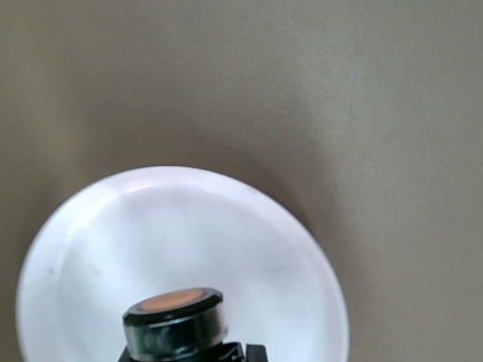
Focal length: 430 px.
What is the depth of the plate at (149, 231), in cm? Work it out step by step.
Actual size ≈ 18.1 cm
Opposite edges: (18, 286), (341, 292)
Apparent size = √((341 − 18)² + (292 − 286)²) = 323 px
Depth = focal length × actual size ÷ apparent size = 430 × 18.1 ÷ 323 = 24.1 cm
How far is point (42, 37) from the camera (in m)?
0.234
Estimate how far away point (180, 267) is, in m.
0.241
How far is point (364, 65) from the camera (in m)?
0.214
